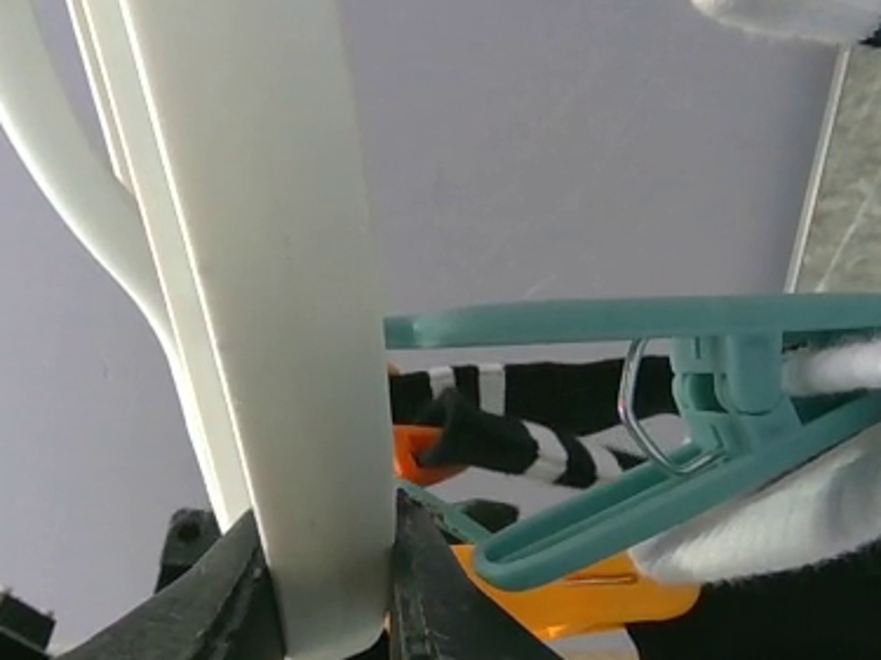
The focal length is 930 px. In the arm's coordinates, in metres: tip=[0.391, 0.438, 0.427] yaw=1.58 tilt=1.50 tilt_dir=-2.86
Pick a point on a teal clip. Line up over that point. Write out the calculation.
Teal clip: at (755, 433)
Where the gripper would land: (650, 543)
Gap right in the image ≈ 0.027 m
Gap up in the image ≈ 0.011 m
Image right, in the arm's axes = (cos(yaw), sin(yaw)) = (cos(1.58), sin(1.58)) = (-0.009, 1.000)
Image up, in the arm's axes = (-sin(yaw), cos(yaw)) = (-1.000, -0.009)
Move = gap right · image right + gap up · image up = 0.027 · (-0.009, 1.000) + 0.011 · (-1.000, -0.009) = (-0.011, 0.027) m
New position = tip + move = (0.391, 0.438) + (-0.011, 0.027) = (0.380, 0.465) m
Distance to move = √((-0.011)² + 0.027²) = 0.029 m
Lined up before moving (within 0.02 m)? 0.029 ≥ 0.02, so no
